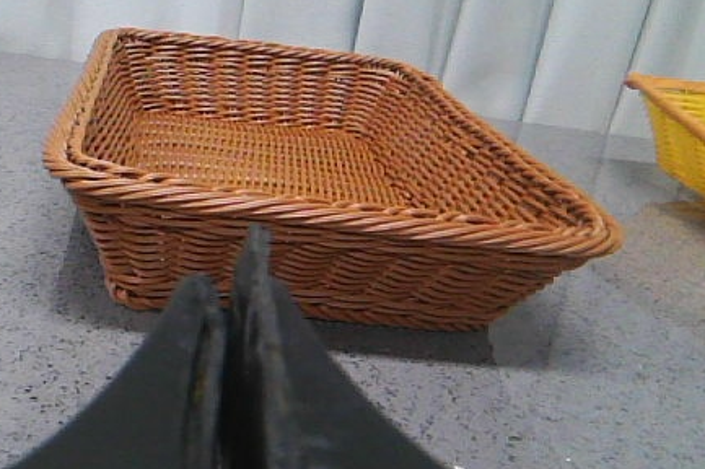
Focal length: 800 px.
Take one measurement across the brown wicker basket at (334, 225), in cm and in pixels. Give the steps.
True size ≈ 23.9 cm
Edges: (42, 159), (609, 215)
Size in the image = sqrt((609 - 42)^2 + (215 - 159)^2) = 570 px
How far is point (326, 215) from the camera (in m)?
0.299
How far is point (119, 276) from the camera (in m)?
0.333
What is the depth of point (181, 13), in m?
0.771
